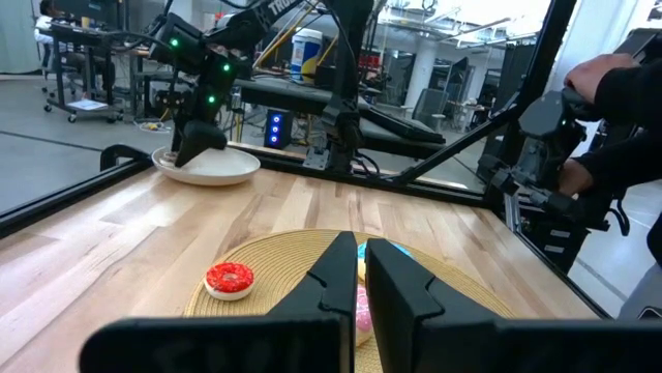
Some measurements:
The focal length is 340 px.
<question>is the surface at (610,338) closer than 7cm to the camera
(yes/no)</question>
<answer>yes</answer>
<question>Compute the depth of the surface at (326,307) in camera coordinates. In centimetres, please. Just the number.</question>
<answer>6.0</answer>
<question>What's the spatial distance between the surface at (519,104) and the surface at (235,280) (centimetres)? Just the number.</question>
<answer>64.8</answer>
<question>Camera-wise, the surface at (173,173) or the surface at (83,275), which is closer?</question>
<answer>surface at (83,275)</answer>
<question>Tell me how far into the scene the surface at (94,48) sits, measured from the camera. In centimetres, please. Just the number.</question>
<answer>328.6</answer>
